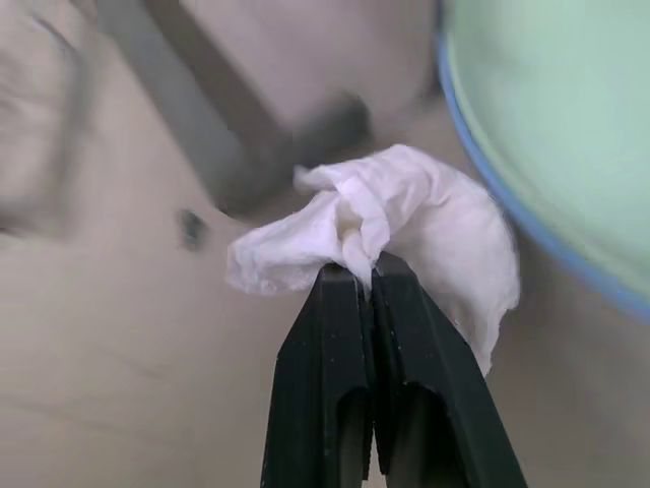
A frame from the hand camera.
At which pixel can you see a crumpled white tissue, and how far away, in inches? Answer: (x=407, y=230), 4 inches
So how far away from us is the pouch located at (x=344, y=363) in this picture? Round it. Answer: I can't find the pouch in this picture.
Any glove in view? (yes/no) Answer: no
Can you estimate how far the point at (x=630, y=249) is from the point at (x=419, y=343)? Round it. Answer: About 3 inches.
